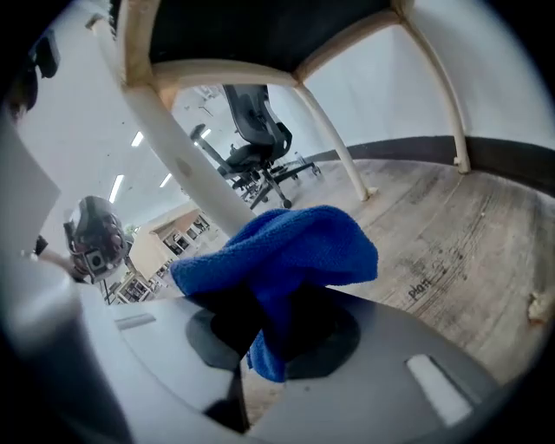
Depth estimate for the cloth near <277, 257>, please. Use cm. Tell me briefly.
The range from the camera to the cloth near <277, 257> is 7.9 centimeters.
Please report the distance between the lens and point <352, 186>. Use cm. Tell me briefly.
The estimated depth of point <352, 186> from the camera is 46.3 centimeters.
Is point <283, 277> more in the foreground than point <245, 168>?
yep
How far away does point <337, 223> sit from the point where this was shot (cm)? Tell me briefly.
The camera is separated from point <337, 223> by 8.3 centimeters.
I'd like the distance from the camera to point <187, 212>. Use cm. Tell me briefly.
In camera coordinates, point <187, 212> has a depth of 190.1 centimeters.
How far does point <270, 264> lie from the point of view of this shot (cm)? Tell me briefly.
From where the picture was taken, point <270, 264> is about 8.0 centimeters away.
